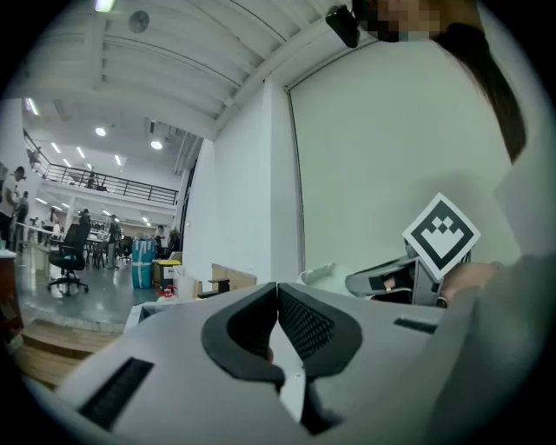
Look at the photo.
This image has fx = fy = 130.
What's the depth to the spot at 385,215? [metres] 0.429 m
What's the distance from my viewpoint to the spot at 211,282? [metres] 0.546 m
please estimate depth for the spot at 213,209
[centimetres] 116.2 cm
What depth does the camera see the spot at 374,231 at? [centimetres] 44.8 cm
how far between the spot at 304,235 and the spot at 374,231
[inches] 13.1 in
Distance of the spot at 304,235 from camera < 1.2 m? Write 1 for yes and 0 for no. 1
